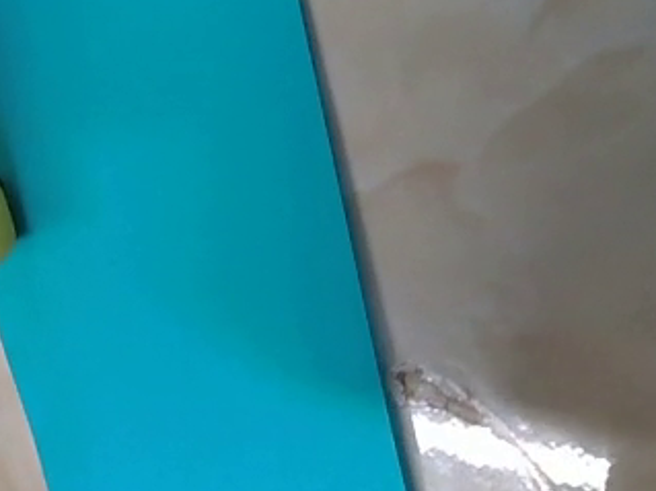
Question: How much distance separates the camera from point (399, 72)?
A: 105 millimetres B: 62 millimetres C: 178 millimetres D: 301 millimetres
Answer: A

Question: Distance of point (412, 350) from the lens?
A: 111 millimetres B: 215 millimetres
Answer: A

Question: How far does the camera sit from point (443, 257)?
A: 216 millimetres B: 106 millimetres
Answer: B

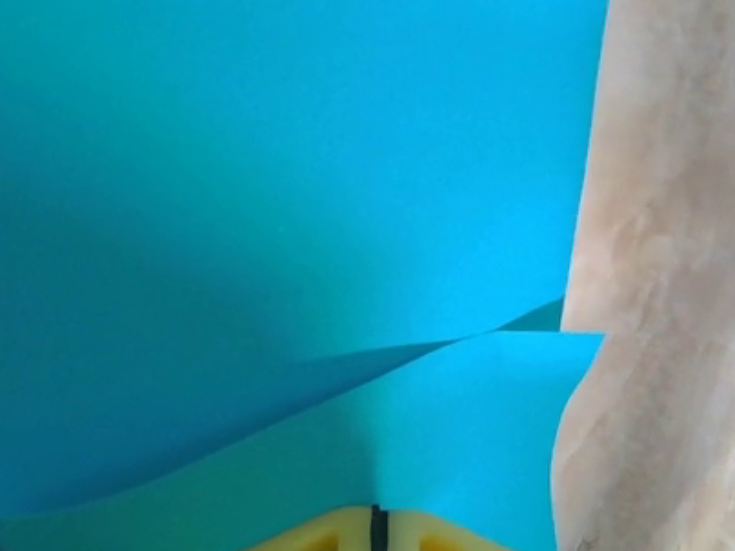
Question: How much distance separates the camera from point (619, 435)?
A: 75 millimetres B: 154 millimetres
Answer: B

Question: Distance of point (599, 28) from the lens?
A: 111 millimetres B: 200 millimetres C: 62 millimetres
Answer: A

Question: How far does the camera sit from point (312, 275)?
A: 49 millimetres B: 81 millimetres
Answer: B

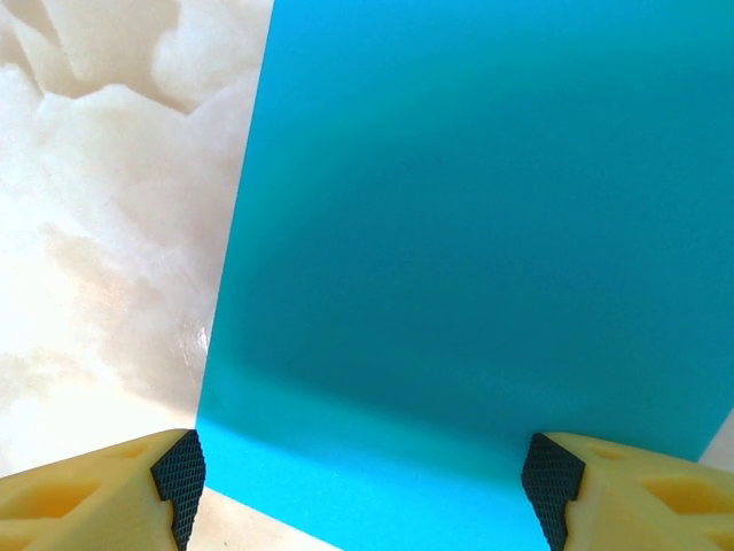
Question: How much distance separates the camera from point (179, 394)?
A: 108 millimetres B: 57 millimetres
Answer: A

Question: Distance of point (249, 260) from the lens?
A: 94 millimetres B: 49 millimetres
Answer: A

Question: How far does the camera sit from point (351, 396)?
A: 65 millimetres B: 97 millimetres
Answer: B

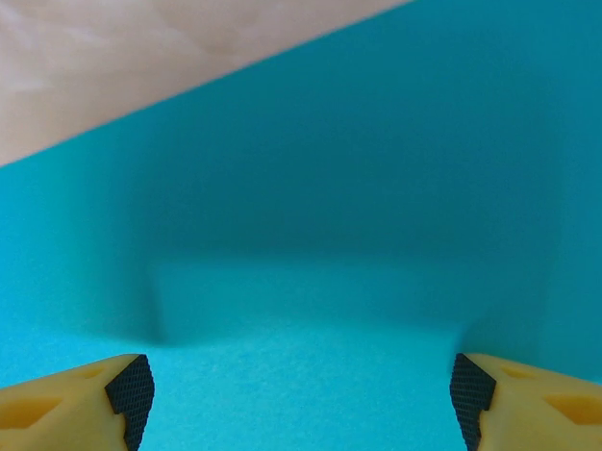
Question: How much distance separates the camera from point (81, 177)?
A: 30 millimetres B: 44 millimetres C: 91 millimetres D: 63 millimetres
Answer: C

Question: Distance of point (400, 436) from the lens?
A: 104 millimetres B: 449 millimetres C: 216 millimetres D: 933 millimetres
Answer: A

Question: How far does the camera sit from point (44, 153)?
A: 90 millimetres B: 47 millimetres
Answer: A

